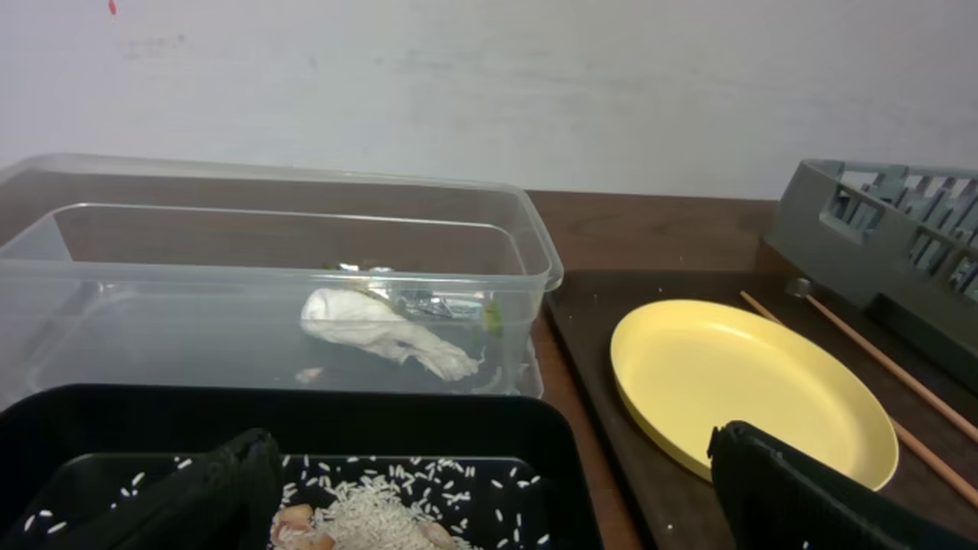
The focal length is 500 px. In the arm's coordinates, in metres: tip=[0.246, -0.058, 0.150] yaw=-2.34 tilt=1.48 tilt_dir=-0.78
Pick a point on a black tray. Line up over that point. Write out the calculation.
Black tray: at (86, 434)
Going straight down, the gripper lands: below the picture
Gap right in the picture ≈ -0.183 m
Gap up in the picture ≈ 0.103 m
Picture right, in the arm's axes = (cos(yaw), sin(yaw)) = (cos(-2.34), sin(-2.34)) = (-0.696, -0.718)
Picture up, in the arm's axes = (-sin(yaw), cos(yaw)) = (0.718, -0.696)
Move = gap right * picture right + gap up * picture up = -0.183 * (-0.696, -0.718) + 0.103 * (0.718, -0.696) = (0.201, 0.060) m
Target = tip + move = (0.246, -0.058) + (0.201, 0.060) = (0.447, 0.002) m
Length of the move = sqrt(0.201^2 + 0.060^2) = 0.210 m
Already lined up (within 0.02 m)? 0.210 >= 0.02, so no
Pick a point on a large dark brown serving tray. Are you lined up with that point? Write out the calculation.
Large dark brown serving tray: at (670, 497)
Going straight down, the gripper lands: below the picture
Gap right in the picture ≈ 0.126 m
Gap up in the picture ≈ 0.109 m
Picture right, in the arm's axes = (cos(yaw), sin(yaw)) = (cos(-2.34), sin(-2.34)) = (-0.696, -0.718)
Picture up, in the arm's axes = (-sin(yaw), cos(yaw)) = (0.718, -0.696)
Move = gap right * picture right + gap up * picture up = 0.126 * (-0.696, -0.718) + 0.109 * (0.718, -0.696) = (-0.009, -0.166) m
Target = tip + move = (0.246, -0.058) + (-0.009, -0.166) = (0.237, -0.224) m
Length of the move = sqrt((-0.009)^2 + (-0.166)^2) = 0.166 m
Lined up (within 0.02 m)? 0.166 >= 0.02, so no
